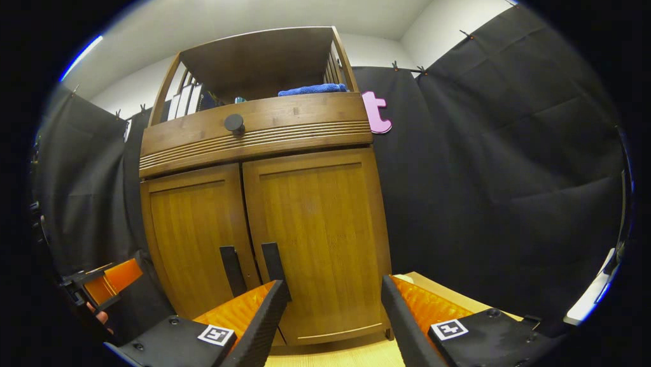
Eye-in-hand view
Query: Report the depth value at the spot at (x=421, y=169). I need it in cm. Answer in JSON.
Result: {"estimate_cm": 106.5}
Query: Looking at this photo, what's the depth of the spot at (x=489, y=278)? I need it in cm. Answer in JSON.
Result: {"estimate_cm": 70.5}
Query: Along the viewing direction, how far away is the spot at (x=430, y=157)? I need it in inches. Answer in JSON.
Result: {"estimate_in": 42.5}
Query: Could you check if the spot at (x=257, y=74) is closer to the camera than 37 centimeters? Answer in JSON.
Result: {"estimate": false}
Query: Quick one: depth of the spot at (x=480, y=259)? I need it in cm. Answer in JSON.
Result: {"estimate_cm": 79.3}
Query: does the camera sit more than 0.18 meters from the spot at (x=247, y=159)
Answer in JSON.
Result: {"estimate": true}
